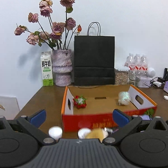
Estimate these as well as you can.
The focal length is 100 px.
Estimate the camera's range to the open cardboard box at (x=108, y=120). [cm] 29.5
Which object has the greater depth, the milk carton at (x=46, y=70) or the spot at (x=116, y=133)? milk carton at (x=46, y=70)
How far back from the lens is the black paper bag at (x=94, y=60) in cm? 64.1
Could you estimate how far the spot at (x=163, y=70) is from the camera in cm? 76.7
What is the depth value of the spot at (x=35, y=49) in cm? 71.8
